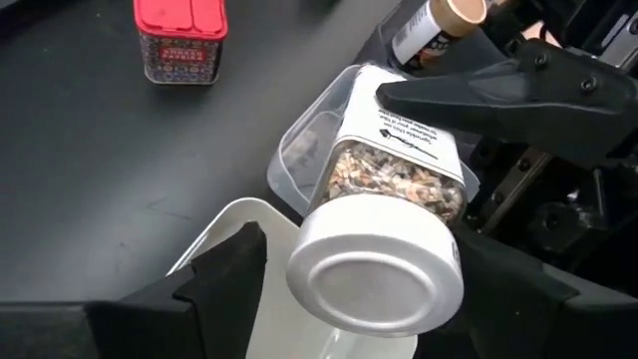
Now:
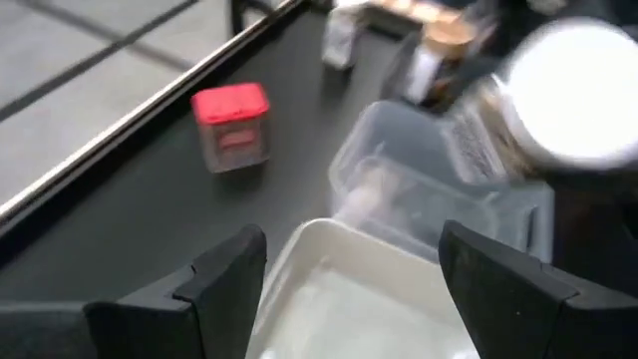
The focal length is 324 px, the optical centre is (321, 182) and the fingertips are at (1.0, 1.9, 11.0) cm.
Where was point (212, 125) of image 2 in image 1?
[153, 35]
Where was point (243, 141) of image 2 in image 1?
[190, 59]
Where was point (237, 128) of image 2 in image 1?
[185, 45]
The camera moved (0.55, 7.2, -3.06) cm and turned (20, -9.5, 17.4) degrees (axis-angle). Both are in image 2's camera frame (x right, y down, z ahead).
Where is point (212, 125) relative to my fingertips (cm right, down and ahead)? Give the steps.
Same point in image 1: (153, 35)
Lens distortion: small
Corrected for the turn = (153, 35) rotated by (-20, 9.5, -17.4) degrees = (209, 202)
Disparity in y = 202 - 125 = 77 px
Pixels from centre = 202 - 182 = 20 px
Depth = (focal length * move down - pixels from centre * move ahead) / disparity = (324 * 7.2 - 20 * (-3.06)) / 77 = (2332.8 - (-61.2)) / 77 = 2394 / 77 = 31.1 cm
Right of the camera = (x - centre x) * depth / focal length = (212 - 321) * 31.1 / 324 = -10.5 cm
Down from the camera = (y - centre y) * depth / focal length = (125 - 182) * 31.1 / 324 = -5.5 cm
From the fingertips = (right, down, depth) - fingertips = (-10.5, -5.5, 31.1) - (1.0, 1.9, 11.0) = (-11.5, -7.4, 20.1) cm
Would the fingertips close on that exact spot? no
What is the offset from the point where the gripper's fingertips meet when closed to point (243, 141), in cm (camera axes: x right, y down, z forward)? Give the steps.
Same point in image 1: (190, 59)
Lens distortion: small
Corrected for the turn = (190, 59) rotated by (-20, 9.5, -17.4) degrees = (242, 211)
Disparity in y = 211 - 141 = 70 px
Pixels from centre = 211 - 182 = 29 px
Depth = (focal length * move down - pixels from centre * move ahead) / disparity = (324 * 7.2 - 29 * (-3.06)) / 70 = (2332.8 - (-88.74)) / 70 = 2421.54 / 70 = 34.6 cm
Right of the camera = (x - centre x) * depth / focal length = (243 - 321) * 34.6 / 324 = -8.3 cm
Down from the camera = (y - centre y) * depth / focal length = (141 - 182) * 34.6 / 324 = -4.4 cm
From the fingertips = (right, down, depth) - fingertips = (-8.3, -4.4, 34.6) - (1.0, 1.9, 11.0) = (-9.3, -6.3, 23.6) cm
Would the fingertips close on that exact spot? no
